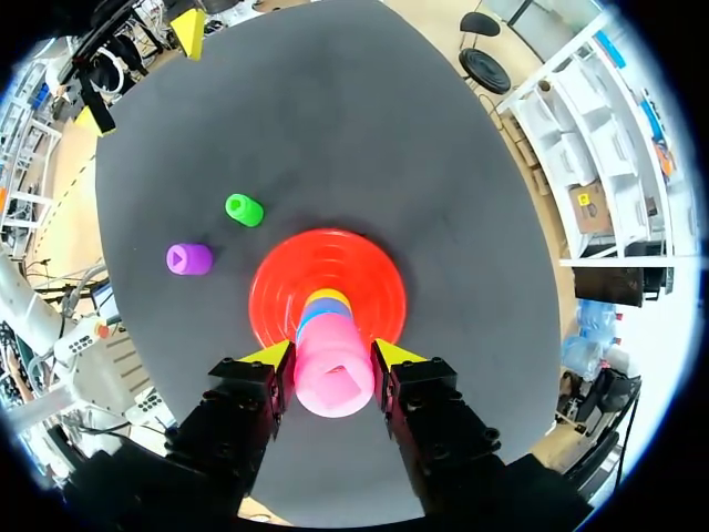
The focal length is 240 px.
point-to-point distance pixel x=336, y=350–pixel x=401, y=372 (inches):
1.1
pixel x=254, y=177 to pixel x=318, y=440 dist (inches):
14.1
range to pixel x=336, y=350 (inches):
3.6
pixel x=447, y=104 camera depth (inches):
10.6
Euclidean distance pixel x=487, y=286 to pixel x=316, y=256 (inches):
8.9
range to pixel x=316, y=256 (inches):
9.3
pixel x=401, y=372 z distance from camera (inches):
3.1
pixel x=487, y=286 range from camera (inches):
10.5
